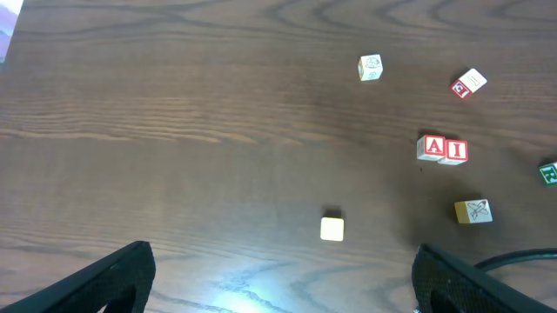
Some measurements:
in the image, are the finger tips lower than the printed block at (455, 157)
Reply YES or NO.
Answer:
YES.
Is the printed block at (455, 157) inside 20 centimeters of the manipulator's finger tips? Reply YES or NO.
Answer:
NO.
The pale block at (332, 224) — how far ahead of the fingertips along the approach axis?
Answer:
Roughly 0.241 meters.
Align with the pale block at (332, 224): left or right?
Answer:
Right.
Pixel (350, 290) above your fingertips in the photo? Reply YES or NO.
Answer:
NO.
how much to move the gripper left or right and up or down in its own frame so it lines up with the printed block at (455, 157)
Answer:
Right: 0.248 meters and down: 0.105 meters.
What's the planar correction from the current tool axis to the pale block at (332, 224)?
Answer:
Right: 0.072 meters and down: 0.186 meters.
